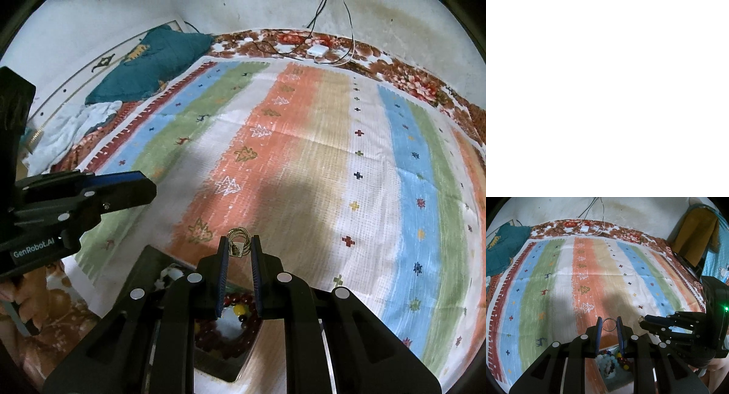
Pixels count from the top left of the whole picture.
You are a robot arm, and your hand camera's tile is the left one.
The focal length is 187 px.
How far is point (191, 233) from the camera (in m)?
0.249
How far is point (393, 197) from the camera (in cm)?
22.8
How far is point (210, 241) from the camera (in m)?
0.240
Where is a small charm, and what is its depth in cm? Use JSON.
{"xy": [239, 238], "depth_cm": 12.5}
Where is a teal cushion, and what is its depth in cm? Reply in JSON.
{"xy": [151, 64], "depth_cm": 52.8}
